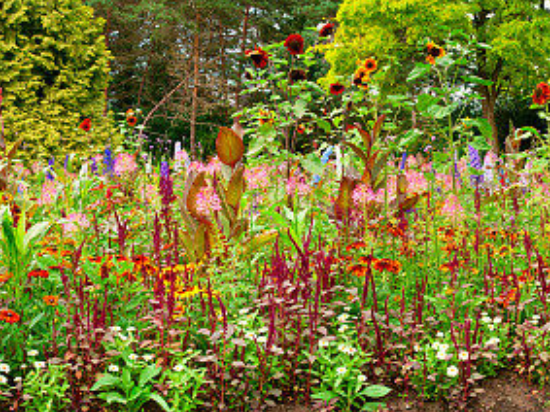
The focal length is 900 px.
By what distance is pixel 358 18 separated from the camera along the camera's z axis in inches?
614

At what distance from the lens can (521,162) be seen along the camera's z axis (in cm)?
673

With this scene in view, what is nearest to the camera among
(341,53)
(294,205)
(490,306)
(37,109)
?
(490,306)

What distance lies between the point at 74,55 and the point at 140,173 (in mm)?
5919

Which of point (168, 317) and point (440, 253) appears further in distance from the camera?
point (440, 253)

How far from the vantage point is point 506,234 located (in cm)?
457

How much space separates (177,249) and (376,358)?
1.17 m

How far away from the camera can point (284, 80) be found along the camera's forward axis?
5.37 metres

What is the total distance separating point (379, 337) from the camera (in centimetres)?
334

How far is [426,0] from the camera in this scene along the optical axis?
1485 cm

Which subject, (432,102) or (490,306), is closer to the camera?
(490,306)

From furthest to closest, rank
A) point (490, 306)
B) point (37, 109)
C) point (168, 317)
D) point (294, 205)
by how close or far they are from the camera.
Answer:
1. point (37, 109)
2. point (294, 205)
3. point (490, 306)
4. point (168, 317)

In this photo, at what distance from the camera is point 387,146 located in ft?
15.8

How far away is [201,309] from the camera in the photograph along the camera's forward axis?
11.6 feet

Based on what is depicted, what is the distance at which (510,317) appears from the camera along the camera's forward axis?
3.79 m

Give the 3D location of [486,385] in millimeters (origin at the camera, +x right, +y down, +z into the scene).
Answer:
(834, 707, 3501)

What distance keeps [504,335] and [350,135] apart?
68.6 inches

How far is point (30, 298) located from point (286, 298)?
1174mm

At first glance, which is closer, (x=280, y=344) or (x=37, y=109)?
(x=280, y=344)

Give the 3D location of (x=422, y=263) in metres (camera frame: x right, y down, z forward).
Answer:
(0.69, 0.27, 4.18)

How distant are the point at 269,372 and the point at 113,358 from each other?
573 mm

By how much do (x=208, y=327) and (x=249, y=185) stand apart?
173 centimetres

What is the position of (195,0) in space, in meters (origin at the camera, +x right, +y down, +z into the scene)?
(-1.82, -4.70, 20.53)
